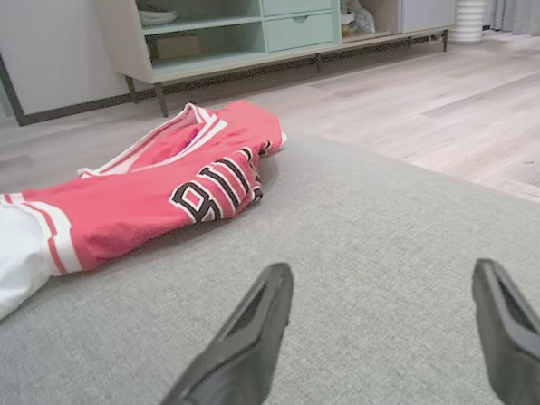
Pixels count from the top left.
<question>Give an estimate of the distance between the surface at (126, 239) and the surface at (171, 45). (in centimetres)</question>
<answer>201</answer>
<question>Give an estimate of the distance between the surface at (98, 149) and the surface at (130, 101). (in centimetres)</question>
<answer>61</answer>
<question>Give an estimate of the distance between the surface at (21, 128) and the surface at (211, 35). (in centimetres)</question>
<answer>90</answer>
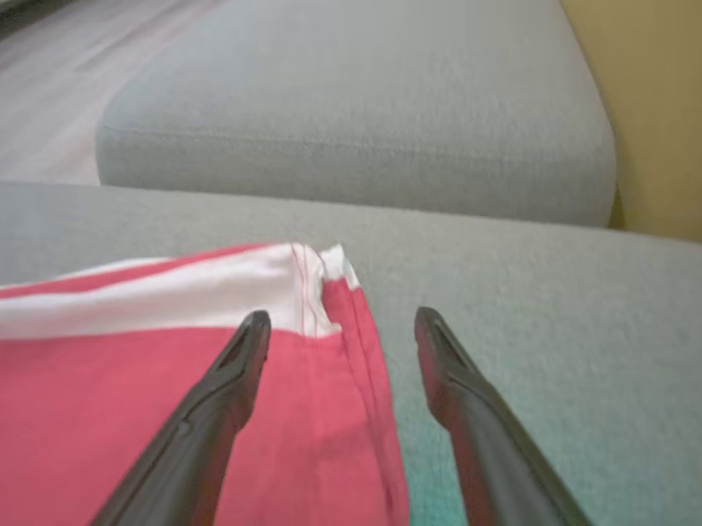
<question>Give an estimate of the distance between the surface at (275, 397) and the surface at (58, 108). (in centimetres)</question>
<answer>154</answer>
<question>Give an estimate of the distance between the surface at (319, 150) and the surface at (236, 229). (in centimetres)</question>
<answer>16</answer>
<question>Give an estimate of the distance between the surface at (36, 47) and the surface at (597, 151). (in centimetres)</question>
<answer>232</answer>
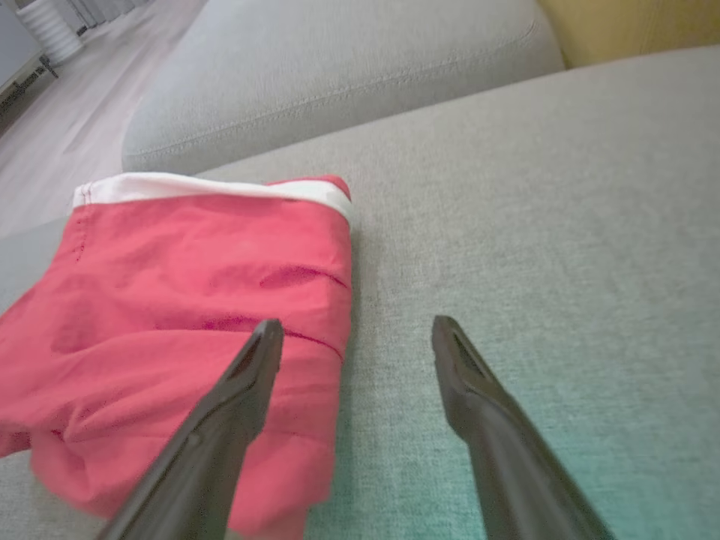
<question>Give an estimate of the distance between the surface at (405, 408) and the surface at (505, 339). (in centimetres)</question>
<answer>5</answer>
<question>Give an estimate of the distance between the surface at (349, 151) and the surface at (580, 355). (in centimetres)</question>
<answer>19</answer>
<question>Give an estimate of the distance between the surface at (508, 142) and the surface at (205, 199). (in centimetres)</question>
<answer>17</answer>
